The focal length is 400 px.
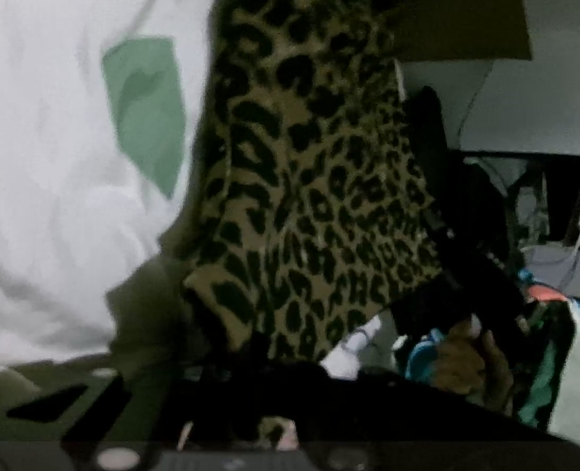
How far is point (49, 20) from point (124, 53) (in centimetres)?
3.5

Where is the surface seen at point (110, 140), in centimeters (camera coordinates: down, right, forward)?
(-3.5, -6.4, 12.9)

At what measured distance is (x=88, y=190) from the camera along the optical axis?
12.1 centimetres

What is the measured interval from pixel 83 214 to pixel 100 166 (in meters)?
0.018

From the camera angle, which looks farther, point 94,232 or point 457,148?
point 457,148

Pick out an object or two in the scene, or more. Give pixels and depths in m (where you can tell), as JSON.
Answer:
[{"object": "leopard-print garment", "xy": [312, 131]}, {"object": "green chest pocket", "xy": [150, 103], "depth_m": 0.146}]

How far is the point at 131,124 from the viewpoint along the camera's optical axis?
0.138m

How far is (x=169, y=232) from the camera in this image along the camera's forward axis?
0.514 ft

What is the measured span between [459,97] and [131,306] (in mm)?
589

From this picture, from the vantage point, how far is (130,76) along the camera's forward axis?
137 millimetres

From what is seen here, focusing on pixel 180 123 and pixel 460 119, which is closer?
pixel 180 123

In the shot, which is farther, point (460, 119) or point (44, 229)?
point (460, 119)

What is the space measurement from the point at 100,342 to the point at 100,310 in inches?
0.56

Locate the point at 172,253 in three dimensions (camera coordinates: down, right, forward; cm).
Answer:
(0.7, -4.9, 15.9)

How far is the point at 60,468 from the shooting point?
0.154ft

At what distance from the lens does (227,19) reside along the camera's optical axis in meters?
0.180

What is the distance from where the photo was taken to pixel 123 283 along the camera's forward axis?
0.136 metres

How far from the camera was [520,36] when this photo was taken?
36.2 centimetres
